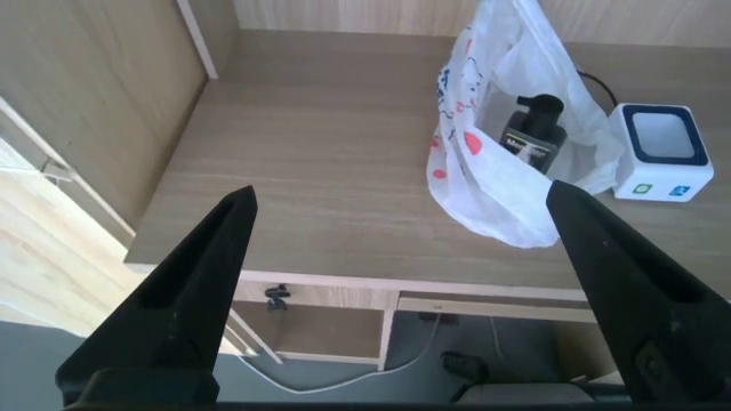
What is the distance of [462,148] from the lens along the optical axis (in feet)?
1.368

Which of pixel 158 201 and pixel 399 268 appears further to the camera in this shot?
pixel 158 201

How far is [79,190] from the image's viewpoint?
1.264 feet

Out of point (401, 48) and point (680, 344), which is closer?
point (680, 344)

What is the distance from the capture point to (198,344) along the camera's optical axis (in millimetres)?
88

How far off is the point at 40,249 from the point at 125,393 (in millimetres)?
587

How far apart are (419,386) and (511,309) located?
560 mm

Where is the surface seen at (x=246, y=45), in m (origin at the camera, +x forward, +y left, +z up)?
(0.633, 0.198, 0.281)

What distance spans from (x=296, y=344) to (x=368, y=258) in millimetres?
595

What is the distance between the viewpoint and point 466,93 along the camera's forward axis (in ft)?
1.333

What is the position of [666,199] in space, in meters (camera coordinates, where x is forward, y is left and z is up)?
(0.455, -0.363, 0.017)

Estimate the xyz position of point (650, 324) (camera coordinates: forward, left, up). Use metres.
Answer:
(0.083, -0.063, -0.024)

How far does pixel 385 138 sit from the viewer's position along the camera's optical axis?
51.6 centimetres

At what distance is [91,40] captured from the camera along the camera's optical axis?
37.2cm

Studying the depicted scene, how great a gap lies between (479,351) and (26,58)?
1041mm

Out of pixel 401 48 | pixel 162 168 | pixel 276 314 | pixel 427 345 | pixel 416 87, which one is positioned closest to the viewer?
pixel 162 168

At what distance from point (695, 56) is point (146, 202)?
2.890 feet

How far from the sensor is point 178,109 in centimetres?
52.6

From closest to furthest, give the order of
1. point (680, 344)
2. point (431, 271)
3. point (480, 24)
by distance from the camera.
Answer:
point (680, 344), point (431, 271), point (480, 24)

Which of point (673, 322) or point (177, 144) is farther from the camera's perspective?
point (177, 144)

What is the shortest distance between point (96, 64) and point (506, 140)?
0.432 meters

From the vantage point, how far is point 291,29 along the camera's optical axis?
0.653 metres

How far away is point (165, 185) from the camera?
1.533 ft
